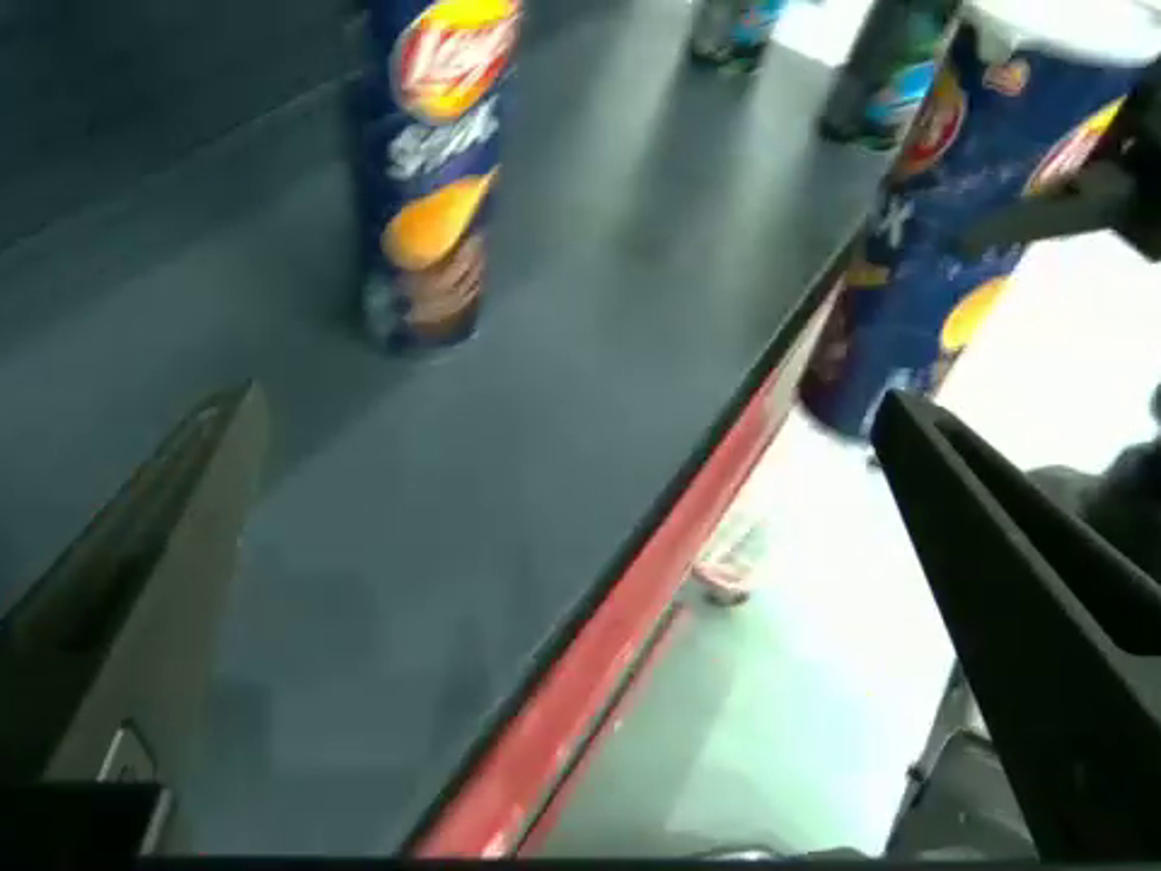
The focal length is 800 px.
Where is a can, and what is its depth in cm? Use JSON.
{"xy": [429, 100], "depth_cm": 29.6}
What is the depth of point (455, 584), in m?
0.33
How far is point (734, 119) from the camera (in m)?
0.60
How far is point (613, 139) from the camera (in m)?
0.56
